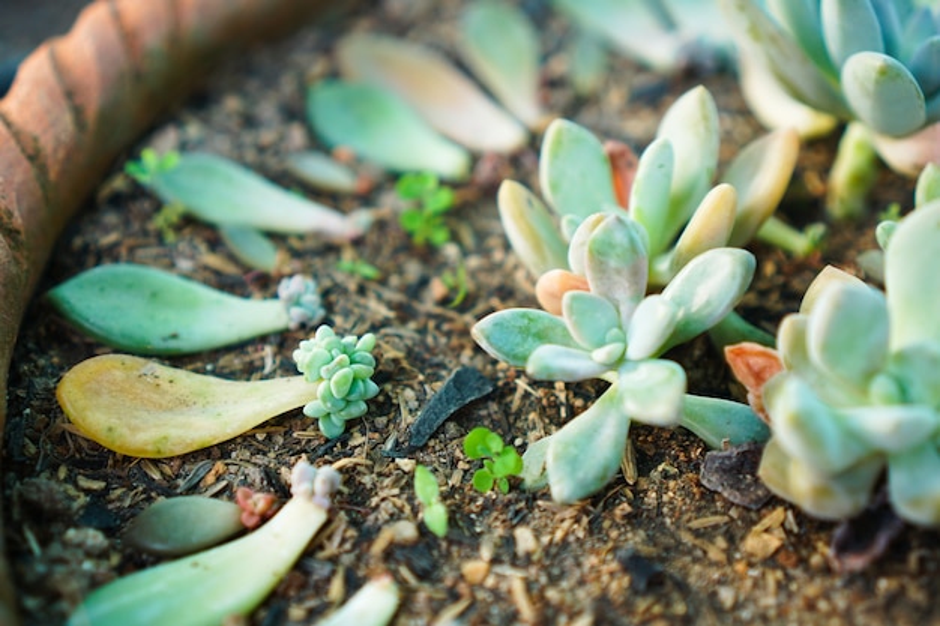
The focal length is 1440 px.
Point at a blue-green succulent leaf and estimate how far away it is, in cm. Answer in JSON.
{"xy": [587, 449], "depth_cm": 26.8}
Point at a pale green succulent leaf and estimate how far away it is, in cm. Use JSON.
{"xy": [382, 129], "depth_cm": 36.1}
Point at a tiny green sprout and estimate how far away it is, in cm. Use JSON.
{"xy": [425, 207], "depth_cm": 34.5}
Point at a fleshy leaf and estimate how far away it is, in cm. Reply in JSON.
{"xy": [159, 311], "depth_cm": 30.9}
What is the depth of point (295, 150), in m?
0.363
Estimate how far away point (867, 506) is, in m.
0.259
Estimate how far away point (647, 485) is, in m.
0.281
